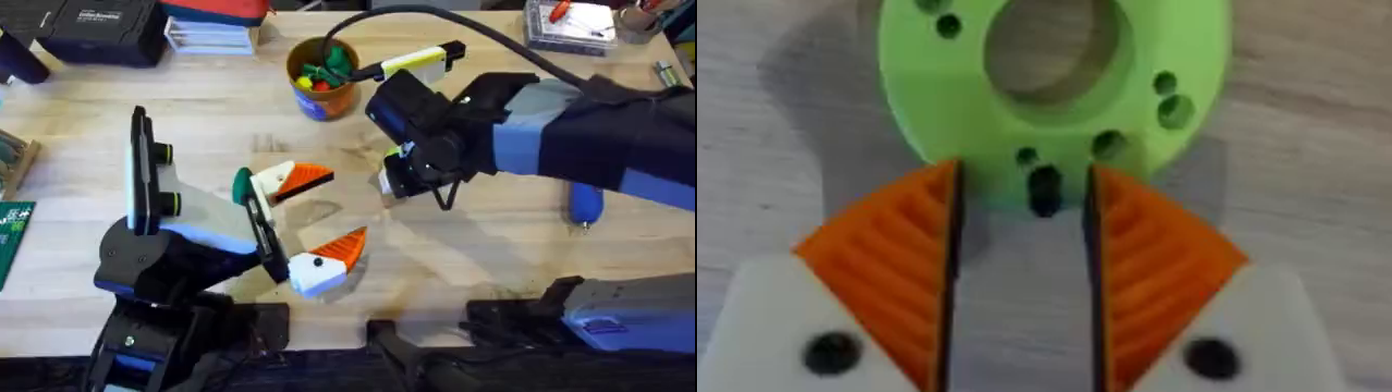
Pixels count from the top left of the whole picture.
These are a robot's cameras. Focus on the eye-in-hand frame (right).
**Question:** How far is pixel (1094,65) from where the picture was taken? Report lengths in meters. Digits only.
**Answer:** 0.206

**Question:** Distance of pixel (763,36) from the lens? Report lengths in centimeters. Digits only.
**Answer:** 19.3

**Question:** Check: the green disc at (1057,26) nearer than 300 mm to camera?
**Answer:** yep

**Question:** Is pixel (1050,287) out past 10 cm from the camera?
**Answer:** yep

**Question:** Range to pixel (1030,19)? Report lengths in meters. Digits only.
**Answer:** 0.200

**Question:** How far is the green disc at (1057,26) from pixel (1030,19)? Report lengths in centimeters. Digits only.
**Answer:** 0.7

